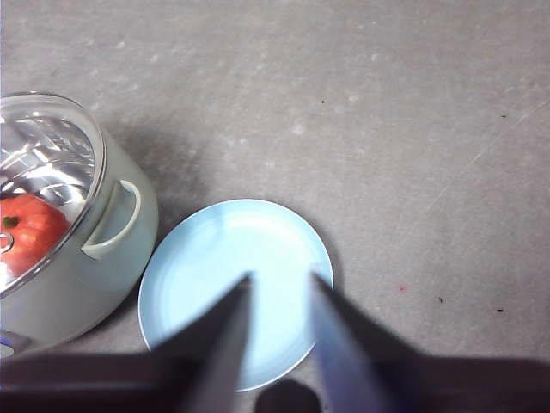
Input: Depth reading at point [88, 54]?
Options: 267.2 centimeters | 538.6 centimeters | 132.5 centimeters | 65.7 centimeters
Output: 65.7 centimeters
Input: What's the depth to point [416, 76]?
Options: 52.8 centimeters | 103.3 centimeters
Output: 52.8 centimeters
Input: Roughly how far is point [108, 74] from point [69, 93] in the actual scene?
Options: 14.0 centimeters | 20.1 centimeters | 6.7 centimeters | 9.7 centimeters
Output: 6.7 centimeters
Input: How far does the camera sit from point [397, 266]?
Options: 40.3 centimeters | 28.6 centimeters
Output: 40.3 centimeters
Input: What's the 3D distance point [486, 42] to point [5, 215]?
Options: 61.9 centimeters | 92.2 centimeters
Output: 61.9 centimeters
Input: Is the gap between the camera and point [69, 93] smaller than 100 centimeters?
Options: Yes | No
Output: Yes
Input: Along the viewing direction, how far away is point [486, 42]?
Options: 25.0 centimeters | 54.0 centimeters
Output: 54.0 centimeters
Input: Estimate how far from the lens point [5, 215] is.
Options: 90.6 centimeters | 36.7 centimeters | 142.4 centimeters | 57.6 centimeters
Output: 36.7 centimeters
